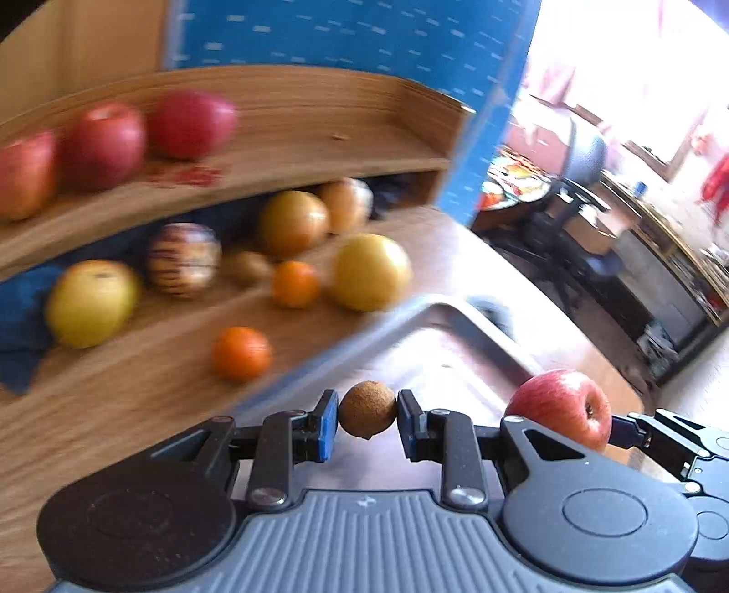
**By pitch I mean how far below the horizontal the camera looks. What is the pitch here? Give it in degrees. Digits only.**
43

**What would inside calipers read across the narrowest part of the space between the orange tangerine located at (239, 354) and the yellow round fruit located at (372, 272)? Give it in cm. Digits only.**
7

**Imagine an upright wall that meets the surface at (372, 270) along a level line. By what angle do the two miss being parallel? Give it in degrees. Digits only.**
47

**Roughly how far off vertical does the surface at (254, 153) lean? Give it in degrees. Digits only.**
86

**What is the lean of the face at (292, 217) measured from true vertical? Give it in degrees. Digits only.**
59

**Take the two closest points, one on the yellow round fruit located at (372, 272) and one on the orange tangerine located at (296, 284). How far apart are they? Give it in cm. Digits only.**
1

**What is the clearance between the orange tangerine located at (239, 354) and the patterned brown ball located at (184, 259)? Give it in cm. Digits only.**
5

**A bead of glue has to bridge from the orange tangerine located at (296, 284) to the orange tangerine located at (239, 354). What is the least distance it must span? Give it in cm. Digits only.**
4

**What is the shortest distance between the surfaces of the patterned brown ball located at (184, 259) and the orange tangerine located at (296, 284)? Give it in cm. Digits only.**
4

